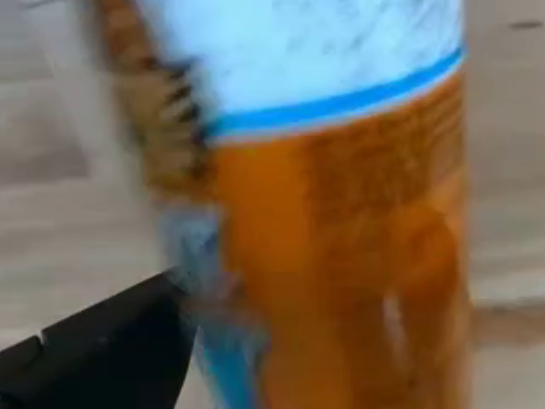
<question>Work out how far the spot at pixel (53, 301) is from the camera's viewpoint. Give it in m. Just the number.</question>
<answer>0.167</answer>
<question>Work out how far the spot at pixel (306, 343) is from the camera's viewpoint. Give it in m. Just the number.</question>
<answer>0.089</answer>
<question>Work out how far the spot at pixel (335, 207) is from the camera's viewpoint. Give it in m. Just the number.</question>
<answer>0.079</answer>
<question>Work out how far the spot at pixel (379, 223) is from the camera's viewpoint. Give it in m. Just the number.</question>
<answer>0.081</answer>
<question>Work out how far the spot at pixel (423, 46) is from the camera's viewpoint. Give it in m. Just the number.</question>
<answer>0.075</answer>
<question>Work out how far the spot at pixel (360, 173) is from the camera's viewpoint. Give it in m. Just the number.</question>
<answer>0.077</answer>
